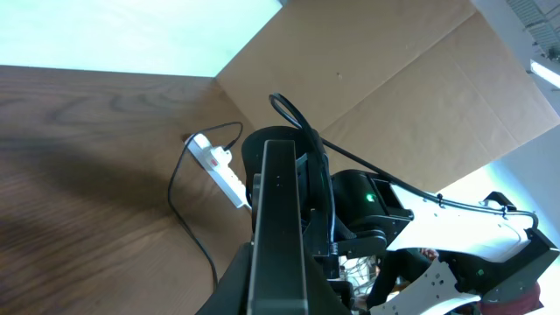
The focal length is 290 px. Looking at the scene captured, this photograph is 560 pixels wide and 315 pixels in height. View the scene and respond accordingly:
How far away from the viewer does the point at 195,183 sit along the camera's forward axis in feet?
2.040

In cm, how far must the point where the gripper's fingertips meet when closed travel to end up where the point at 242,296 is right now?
3.4

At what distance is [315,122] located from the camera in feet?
3.346

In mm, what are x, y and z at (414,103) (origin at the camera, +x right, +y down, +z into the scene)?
(428, -176, 918)

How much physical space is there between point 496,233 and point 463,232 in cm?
4.5

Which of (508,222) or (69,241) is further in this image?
(69,241)

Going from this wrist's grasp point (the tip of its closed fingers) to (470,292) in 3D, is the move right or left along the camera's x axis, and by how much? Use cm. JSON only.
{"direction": "right", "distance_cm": 25.6}

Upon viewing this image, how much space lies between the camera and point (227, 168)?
2.317 feet

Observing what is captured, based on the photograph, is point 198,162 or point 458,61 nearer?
point 198,162

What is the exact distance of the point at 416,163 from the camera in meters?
0.962

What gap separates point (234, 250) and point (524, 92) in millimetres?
930

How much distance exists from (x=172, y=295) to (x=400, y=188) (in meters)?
0.358

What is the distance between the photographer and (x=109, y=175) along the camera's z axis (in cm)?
46.2

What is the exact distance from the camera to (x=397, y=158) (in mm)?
974

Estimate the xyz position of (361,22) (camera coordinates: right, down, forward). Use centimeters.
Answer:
(25.3, -43.1, 89.8)

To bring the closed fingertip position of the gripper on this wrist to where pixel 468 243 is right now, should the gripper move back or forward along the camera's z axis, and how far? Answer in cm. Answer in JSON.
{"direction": "forward", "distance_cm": 21.9}

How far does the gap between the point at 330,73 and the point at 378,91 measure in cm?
17.0

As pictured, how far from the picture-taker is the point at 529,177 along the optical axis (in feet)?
9.268

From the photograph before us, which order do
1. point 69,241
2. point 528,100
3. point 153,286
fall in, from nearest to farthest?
1. point 69,241
2. point 153,286
3. point 528,100

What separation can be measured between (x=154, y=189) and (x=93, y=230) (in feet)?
0.461

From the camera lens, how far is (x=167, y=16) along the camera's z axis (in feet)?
2.014

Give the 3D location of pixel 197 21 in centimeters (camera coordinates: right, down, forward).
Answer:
(-21.1, -34.0, 70.3)

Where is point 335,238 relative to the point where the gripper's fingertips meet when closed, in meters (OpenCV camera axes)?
(0.048, 0.037, 0.155)

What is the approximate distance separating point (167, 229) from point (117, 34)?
1.294ft

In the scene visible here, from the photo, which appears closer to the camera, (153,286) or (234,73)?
(153,286)

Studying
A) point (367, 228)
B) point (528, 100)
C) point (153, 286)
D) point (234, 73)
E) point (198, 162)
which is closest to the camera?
point (367, 228)

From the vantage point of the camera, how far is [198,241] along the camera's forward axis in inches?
20.63
